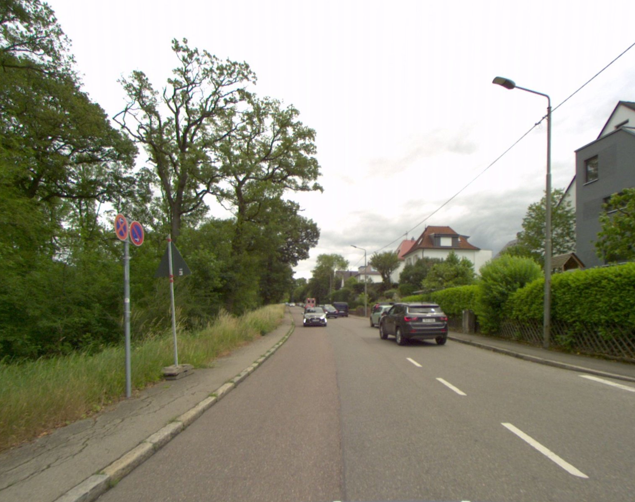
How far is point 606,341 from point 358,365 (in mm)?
6357

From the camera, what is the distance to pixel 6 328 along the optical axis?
17.8 meters

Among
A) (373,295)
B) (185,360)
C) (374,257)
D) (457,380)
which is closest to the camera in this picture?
(457,380)

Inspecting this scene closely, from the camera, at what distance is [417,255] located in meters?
58.8

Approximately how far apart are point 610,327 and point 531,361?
198 centimetres

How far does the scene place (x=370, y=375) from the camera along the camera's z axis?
28.8 ft

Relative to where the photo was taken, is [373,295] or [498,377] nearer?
[498,377]

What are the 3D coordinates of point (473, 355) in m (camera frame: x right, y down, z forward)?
(4.93, 3.27, 11.37)

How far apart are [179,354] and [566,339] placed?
1062cm

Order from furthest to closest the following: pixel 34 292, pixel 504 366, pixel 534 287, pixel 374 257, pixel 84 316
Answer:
pixel 374 257 > pixel 84 316 > pixel 34 292 > pixel 534 287 > pixel 504 366

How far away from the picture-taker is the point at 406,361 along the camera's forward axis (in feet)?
34.7

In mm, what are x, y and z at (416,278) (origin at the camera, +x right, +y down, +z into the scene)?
(12982, 3647, 48978)

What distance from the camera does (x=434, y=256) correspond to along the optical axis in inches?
1995

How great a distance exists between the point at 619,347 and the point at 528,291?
3858 mm

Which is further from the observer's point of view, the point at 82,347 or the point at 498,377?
the point at 82,347

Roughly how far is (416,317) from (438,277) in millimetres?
14235

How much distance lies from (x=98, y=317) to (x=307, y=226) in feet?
158

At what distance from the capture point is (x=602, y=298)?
9318 mm

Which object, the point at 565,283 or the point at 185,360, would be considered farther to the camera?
the point at 565,283

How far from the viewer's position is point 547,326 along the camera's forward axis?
1087 cm

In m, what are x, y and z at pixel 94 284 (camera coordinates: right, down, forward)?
(-11.82, 1.85, 20.92)

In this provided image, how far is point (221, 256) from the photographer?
24.1 meters

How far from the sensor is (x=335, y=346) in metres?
15.0
